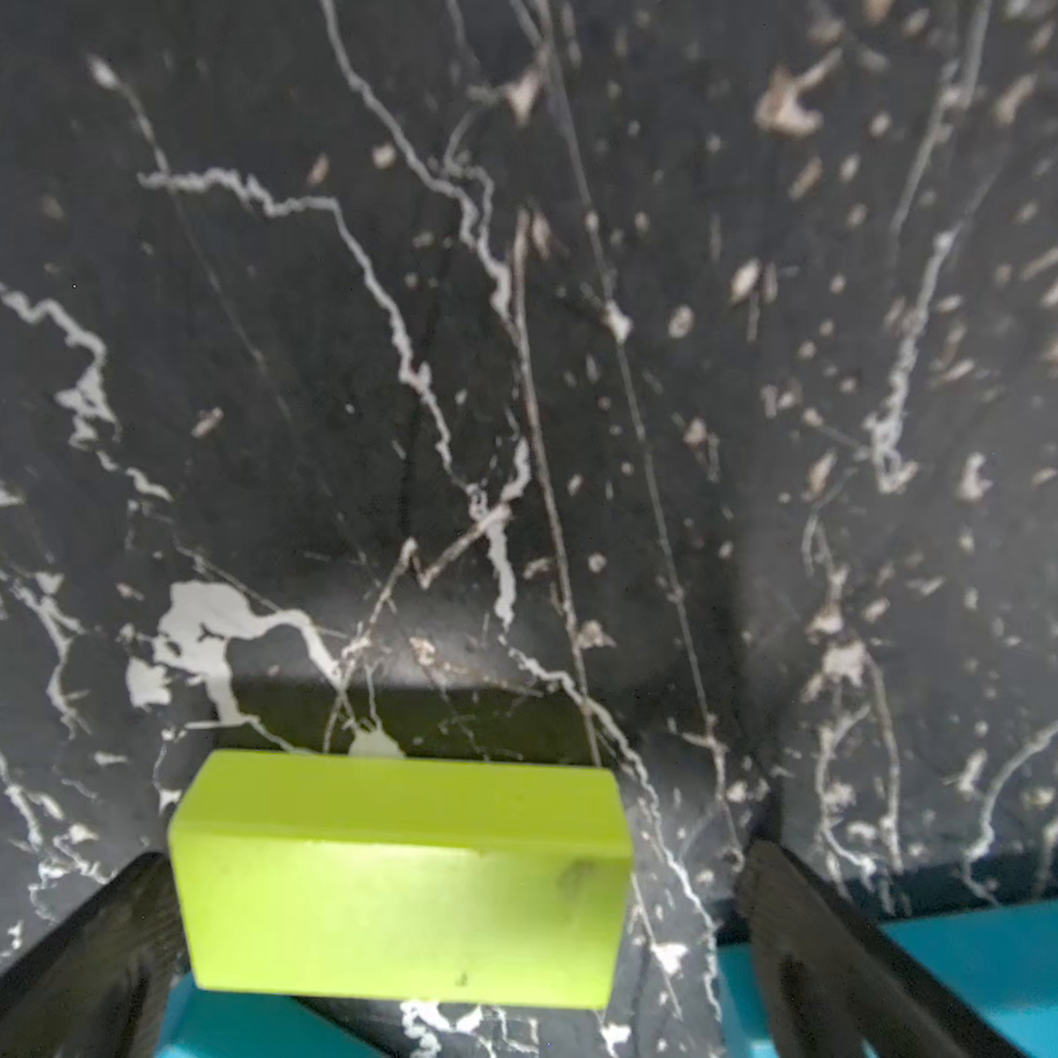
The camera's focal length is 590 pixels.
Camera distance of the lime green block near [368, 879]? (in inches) 3.1
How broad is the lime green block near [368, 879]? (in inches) 1.3
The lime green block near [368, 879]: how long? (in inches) 2.3
